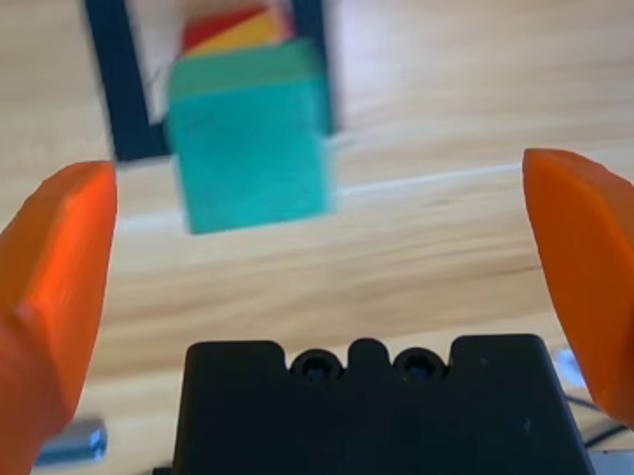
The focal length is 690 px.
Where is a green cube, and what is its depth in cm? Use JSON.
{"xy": [248, 110], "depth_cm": 17.8}
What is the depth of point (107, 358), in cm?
35.1
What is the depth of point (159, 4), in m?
0.286
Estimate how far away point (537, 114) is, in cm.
32.2
